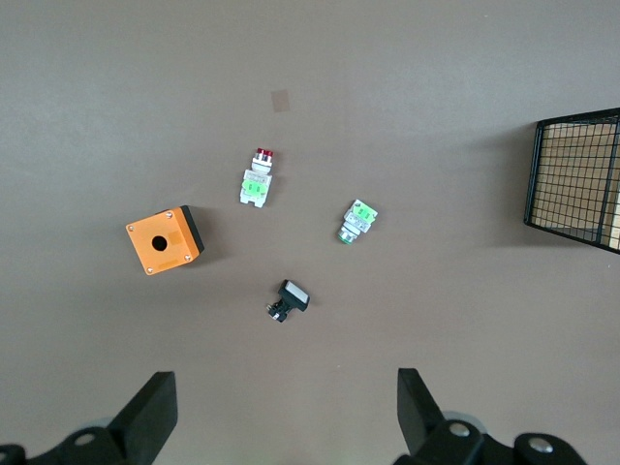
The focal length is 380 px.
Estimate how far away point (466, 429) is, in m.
0.103
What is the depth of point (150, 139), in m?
0.550
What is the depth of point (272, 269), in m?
0.594
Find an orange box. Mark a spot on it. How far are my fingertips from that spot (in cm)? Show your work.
Where the fingertips would meet: pixel (289, 378), depth ≈ 16.4 cm
Orange box: pixel (167, 241), depth ≈ 52.1 cm
Forward = object depth - fingertip depth = 52.1 - 16.4 = 35.7 cm
Right of the fingertips ≈ -19.2 cm
Down from the fingertips ≈ -5.5 cm
Total distance = sqrt(forward^2 + right^2 + down^2) = sqrt(35.7^2 + (-19.2)^2 + (-5.5)^2) = 40.9 cm
